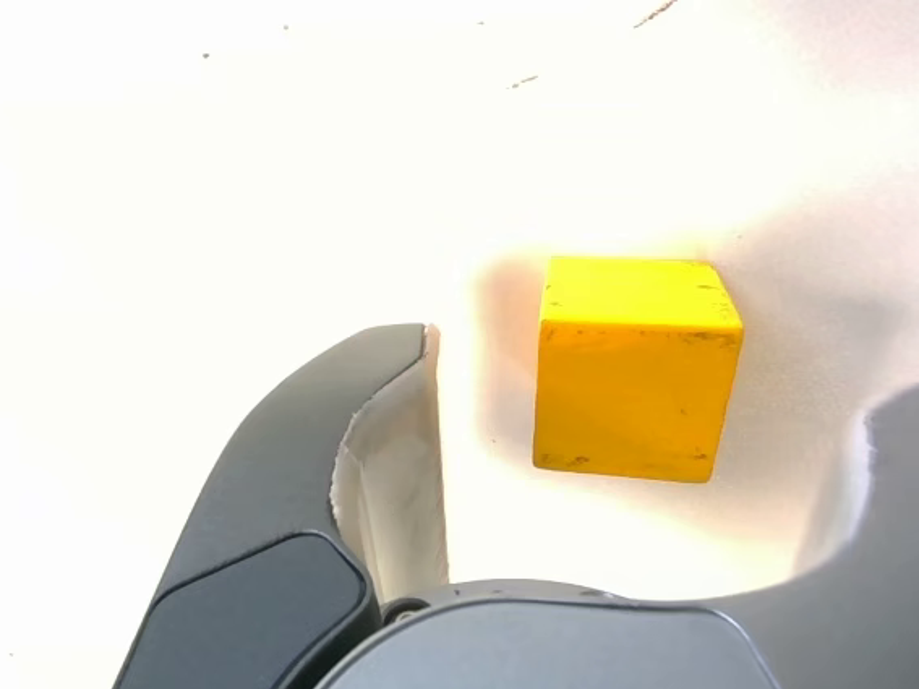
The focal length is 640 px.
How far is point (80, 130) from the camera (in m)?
0.171
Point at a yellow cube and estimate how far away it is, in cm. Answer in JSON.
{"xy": [641, 336], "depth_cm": 12.0}
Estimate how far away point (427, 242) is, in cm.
16.5
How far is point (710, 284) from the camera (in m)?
0.135
